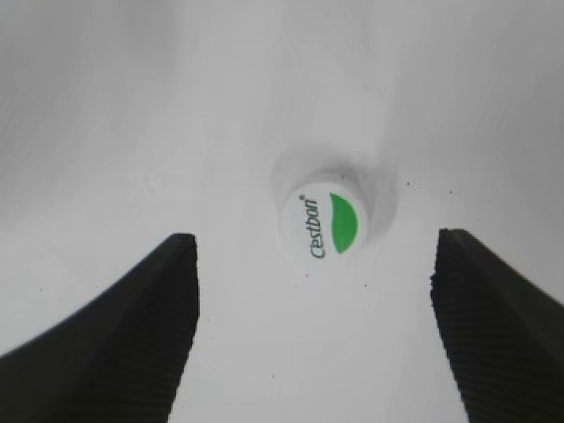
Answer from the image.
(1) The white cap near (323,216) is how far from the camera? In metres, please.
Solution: The camera sees the white cap near (323,216) at a depth of 0.168m.
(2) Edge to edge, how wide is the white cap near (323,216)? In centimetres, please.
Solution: Side to side, the width of the white cap near (323,216) is about 3.0cm.
